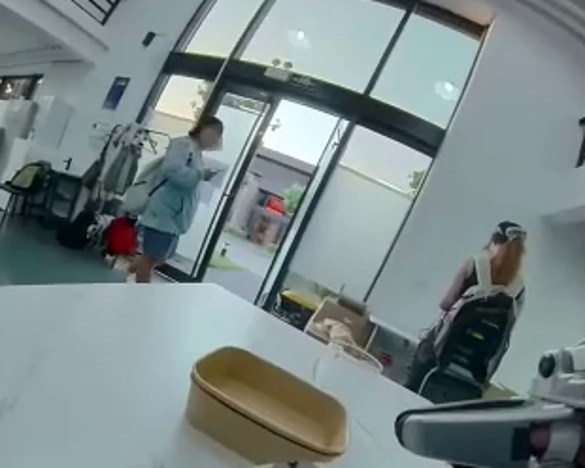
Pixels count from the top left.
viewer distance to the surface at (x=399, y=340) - 2.2 metres
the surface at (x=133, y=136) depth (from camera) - 3.2 metres
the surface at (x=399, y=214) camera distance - 2.9 metres
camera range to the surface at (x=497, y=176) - 2.6 metres
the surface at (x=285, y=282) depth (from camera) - 3.0 metres
